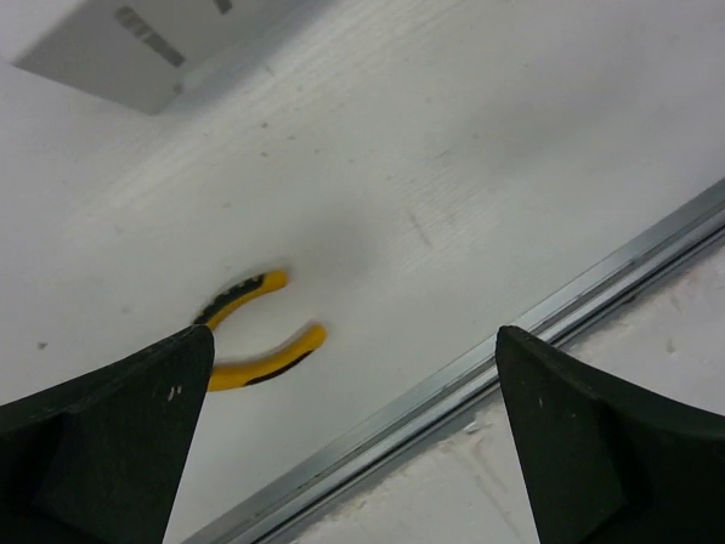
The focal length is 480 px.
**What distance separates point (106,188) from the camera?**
26.5 cm

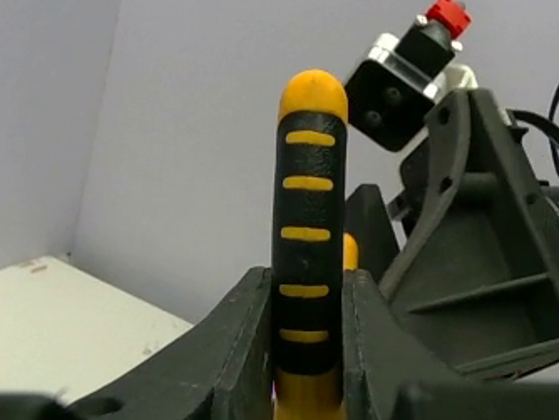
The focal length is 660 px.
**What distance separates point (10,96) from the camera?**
79.6 cm

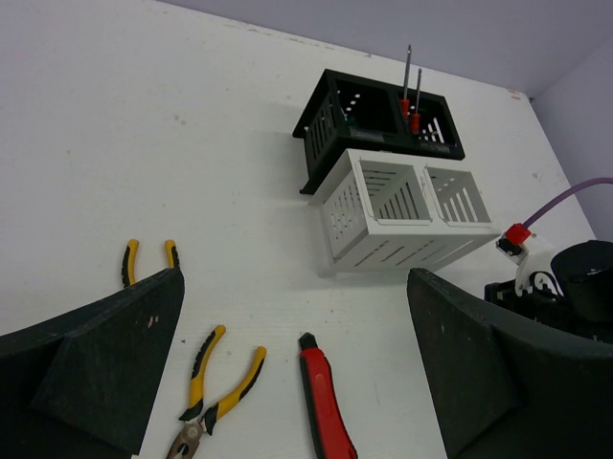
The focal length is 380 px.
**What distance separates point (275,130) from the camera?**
55.5 cm

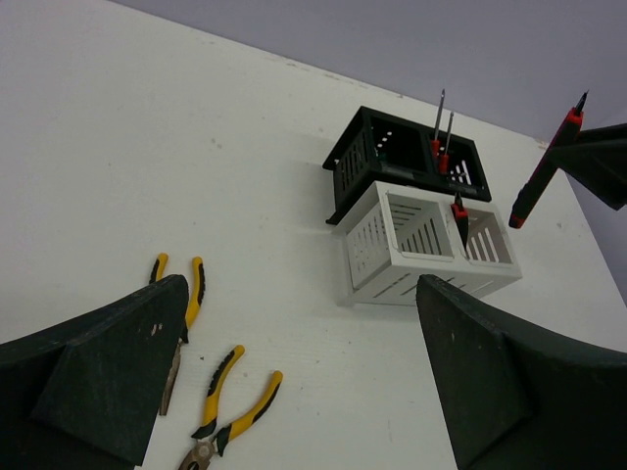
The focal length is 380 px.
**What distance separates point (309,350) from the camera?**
44.4 cm

